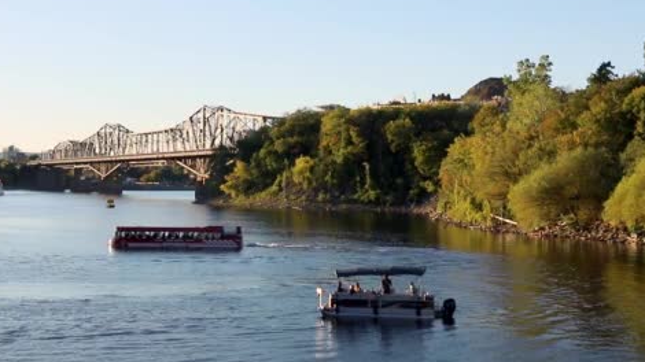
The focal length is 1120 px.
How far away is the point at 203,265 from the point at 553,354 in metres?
31.3

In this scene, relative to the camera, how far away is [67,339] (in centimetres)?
3838

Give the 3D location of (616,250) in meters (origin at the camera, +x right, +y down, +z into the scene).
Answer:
(18.90, 4.45, 72.63)

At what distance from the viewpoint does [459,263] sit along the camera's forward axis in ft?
213

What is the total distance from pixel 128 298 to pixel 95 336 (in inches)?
389

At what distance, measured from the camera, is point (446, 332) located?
41414 mm

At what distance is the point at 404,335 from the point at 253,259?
2783 centimetres

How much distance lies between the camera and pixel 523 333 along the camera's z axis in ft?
134

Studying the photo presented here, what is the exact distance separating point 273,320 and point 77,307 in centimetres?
848

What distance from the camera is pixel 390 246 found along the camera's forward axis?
78.5 meters

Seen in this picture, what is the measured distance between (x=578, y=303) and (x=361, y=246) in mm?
31420

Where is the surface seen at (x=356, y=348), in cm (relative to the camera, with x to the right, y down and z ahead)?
(114, 571, 3820)

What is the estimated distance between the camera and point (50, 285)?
52.9m

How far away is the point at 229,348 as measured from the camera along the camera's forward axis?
3712 cm

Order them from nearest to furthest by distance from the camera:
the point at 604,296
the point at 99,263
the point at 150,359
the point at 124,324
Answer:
the point at 150,359
the point at 124,324
the point at 604,296
the point at 99,263

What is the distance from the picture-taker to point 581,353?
37.5m

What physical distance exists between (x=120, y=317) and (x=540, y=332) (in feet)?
52.1

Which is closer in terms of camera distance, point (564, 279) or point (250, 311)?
point (250, 311)

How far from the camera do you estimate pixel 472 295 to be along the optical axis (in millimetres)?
50939

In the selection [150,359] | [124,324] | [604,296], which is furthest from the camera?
[604,296]

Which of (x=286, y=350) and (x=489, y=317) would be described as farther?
(x=489, y=317)

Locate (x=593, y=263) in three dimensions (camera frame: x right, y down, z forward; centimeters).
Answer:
(1537, 471, 6413)

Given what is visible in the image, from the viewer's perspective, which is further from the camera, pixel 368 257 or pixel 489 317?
pixel 368 257
